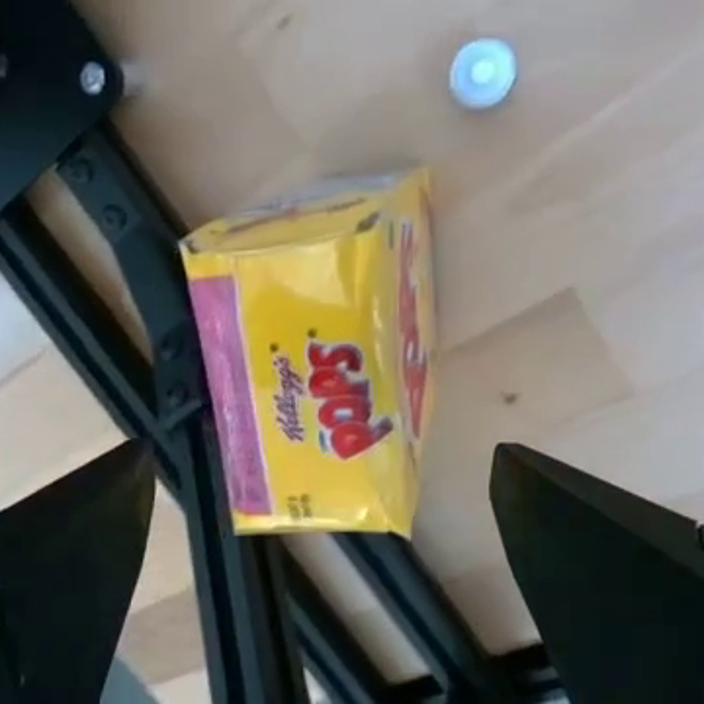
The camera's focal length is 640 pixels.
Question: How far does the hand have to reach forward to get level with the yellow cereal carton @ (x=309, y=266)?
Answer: 2.1 centimetres

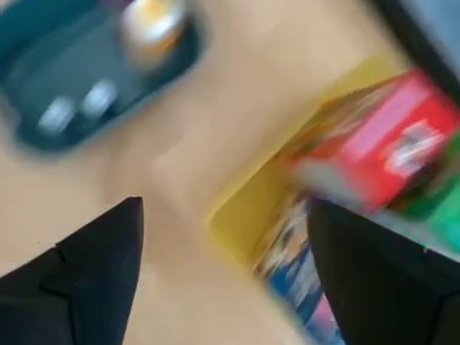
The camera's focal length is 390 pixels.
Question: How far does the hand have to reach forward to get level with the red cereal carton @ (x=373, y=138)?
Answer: 10.8 centimetres

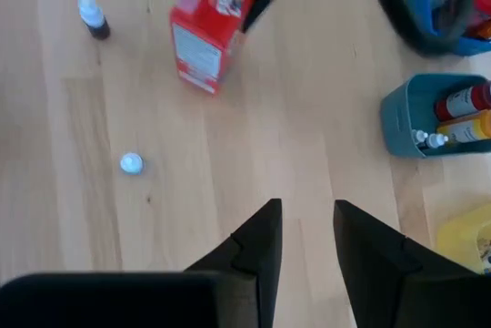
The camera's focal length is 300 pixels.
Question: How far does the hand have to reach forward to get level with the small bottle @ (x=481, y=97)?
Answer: 27.8 centimetres

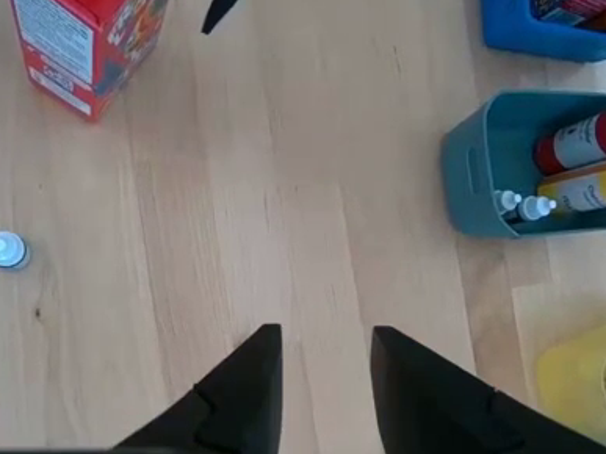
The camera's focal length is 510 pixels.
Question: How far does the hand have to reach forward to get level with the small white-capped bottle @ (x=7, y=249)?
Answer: 14.3 centimetres

